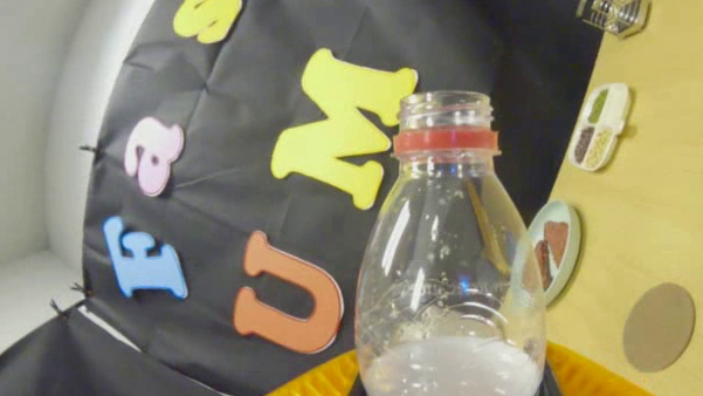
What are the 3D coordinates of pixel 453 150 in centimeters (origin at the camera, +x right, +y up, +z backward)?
(2.6, 1.4, -9.5)

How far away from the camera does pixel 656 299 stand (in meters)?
0.266

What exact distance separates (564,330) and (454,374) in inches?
18.14

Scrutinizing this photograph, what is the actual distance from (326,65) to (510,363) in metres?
0.876

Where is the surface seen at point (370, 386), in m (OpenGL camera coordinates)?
(0.002, -0.063, -0.101)

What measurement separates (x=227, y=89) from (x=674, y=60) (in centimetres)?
96.9

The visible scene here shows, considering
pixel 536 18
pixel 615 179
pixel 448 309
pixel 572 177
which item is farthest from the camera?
pixel 536 18

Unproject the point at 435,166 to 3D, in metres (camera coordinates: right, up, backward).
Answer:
(0.022, 0.009, -0.098)

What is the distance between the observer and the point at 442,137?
95mm

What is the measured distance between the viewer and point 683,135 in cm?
30.1

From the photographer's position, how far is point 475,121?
0.318 ft

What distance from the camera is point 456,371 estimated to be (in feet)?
0.288

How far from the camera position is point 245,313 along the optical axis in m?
0.972

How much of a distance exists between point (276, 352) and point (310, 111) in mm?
708

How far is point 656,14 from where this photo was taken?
16.40 inches

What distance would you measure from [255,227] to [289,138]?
0.262 meters

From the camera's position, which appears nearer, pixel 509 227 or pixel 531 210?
pixel 509 227

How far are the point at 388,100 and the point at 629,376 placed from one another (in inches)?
28.86

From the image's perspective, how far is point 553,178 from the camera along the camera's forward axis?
710mm

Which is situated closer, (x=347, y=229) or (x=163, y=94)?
(x=347, y=229)

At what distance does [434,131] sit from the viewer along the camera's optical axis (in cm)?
9.6

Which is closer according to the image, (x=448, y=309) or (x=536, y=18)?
(x=448, y=309)

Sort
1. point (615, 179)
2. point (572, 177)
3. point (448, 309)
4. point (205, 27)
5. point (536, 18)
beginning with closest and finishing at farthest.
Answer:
point (448, 309)
point (615, 179)
point (572, 177)
point (536, 18)
point (205, 27)
